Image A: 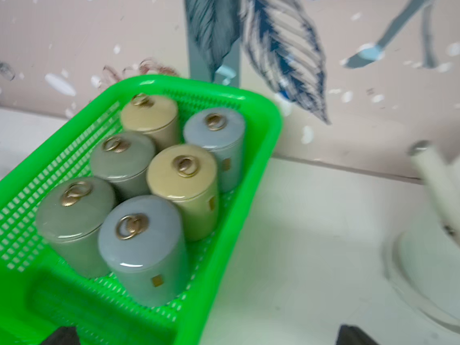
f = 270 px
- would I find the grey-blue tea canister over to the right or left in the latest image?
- left
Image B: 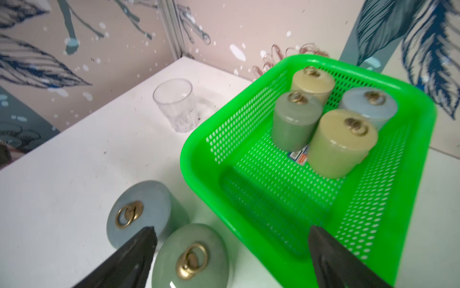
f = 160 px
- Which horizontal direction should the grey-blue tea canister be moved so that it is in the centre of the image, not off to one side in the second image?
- left
